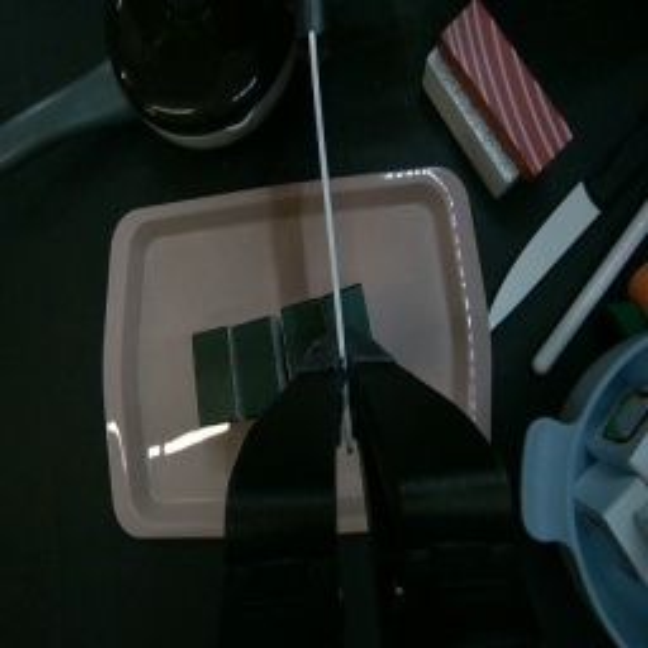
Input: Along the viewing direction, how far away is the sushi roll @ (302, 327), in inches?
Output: 7.6
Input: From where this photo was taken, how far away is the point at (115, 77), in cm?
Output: 23.6
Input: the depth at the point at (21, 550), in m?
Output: 0.247
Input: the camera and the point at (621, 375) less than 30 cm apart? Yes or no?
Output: yes
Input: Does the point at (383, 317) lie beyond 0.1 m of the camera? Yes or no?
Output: yes
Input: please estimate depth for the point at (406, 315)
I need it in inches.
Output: 9.1
